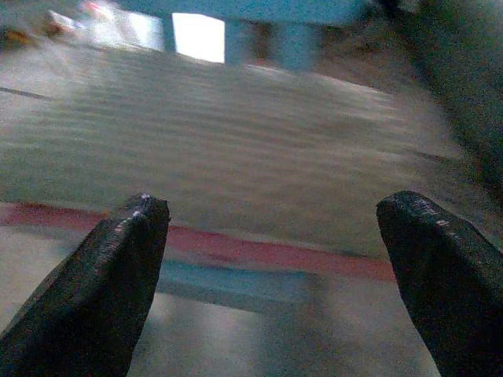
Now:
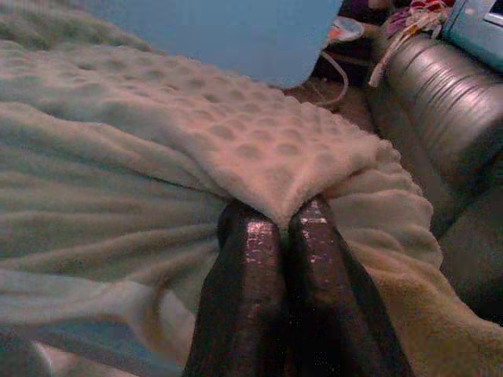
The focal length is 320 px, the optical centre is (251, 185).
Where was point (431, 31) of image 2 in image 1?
out of view
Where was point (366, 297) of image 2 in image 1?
on the gripper
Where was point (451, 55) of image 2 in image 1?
out of view
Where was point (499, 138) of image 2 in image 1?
out of view
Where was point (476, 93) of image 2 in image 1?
out of view
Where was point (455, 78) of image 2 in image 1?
out of view
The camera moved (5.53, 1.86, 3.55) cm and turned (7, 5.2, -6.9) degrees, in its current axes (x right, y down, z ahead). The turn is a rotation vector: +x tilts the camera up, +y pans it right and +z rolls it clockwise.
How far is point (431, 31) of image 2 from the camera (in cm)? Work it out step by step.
In image 1: out of view, so can't triangulate
Depth by eye ≈ 113.0 cm
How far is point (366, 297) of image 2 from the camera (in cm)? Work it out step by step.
In image 1: it moves with the camera, so can't triangulate
Depth by eye ≈ 6.0 cm
